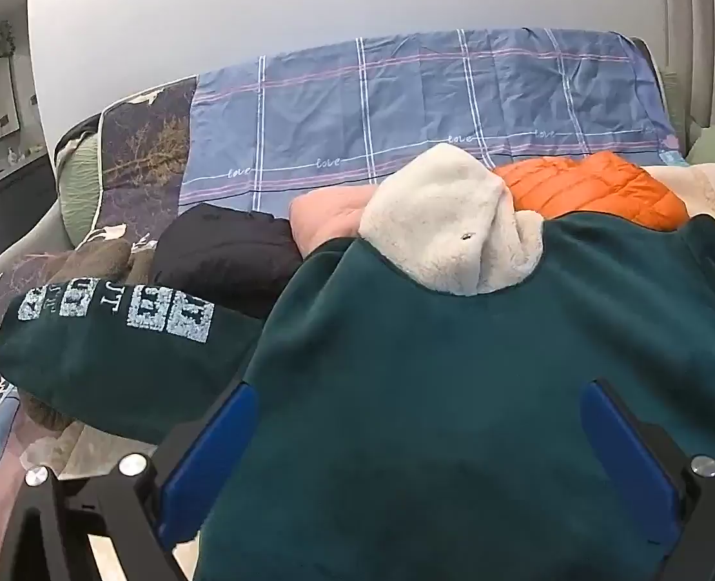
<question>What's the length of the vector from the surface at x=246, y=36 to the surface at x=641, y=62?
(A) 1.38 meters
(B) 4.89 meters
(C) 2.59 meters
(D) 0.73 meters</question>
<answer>A</answer>
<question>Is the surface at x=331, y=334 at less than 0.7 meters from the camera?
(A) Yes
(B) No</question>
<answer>A</answer>
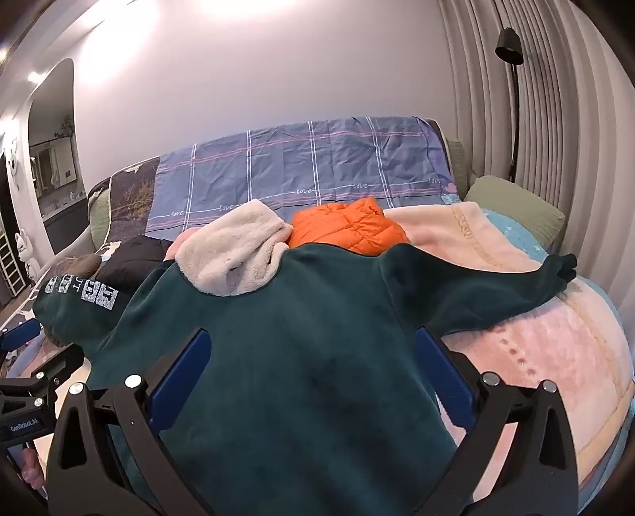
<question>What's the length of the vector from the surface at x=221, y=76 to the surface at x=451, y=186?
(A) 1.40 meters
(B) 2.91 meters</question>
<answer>A</answer>
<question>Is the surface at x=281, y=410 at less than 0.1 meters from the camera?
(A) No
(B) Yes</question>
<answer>A</answer>
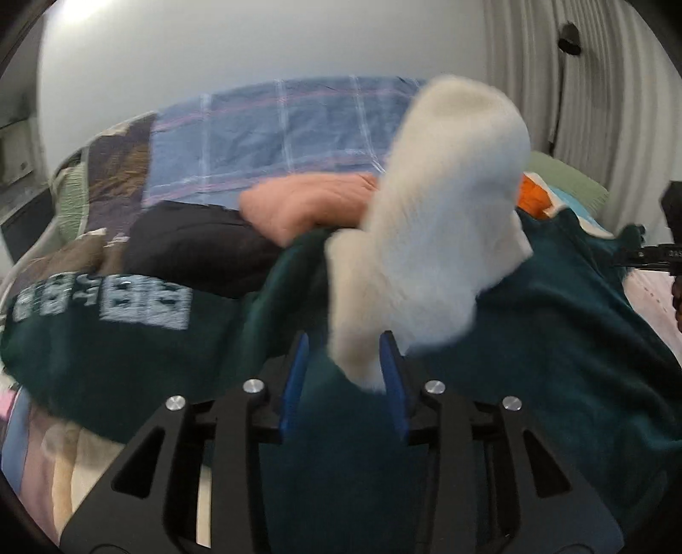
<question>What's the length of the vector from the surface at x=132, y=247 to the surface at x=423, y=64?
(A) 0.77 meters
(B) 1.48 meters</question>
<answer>B</answer>
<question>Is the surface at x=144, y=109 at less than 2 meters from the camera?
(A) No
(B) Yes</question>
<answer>B</answer>
